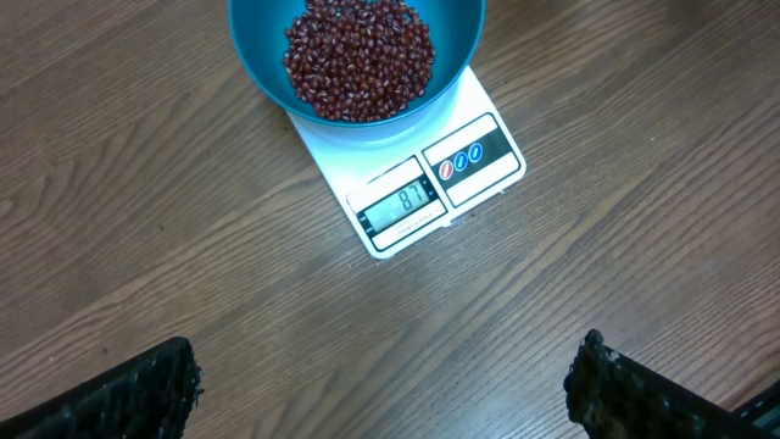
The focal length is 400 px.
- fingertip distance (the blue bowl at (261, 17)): 28 cm
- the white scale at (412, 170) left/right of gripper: Right
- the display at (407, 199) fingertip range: 24 cm
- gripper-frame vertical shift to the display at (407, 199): Down: 6 cm
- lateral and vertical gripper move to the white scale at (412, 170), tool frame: Right: 2 cm / down: 4 cm
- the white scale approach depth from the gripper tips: 25 cm
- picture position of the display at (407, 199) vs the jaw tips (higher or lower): Higher
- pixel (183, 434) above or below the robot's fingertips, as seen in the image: Below
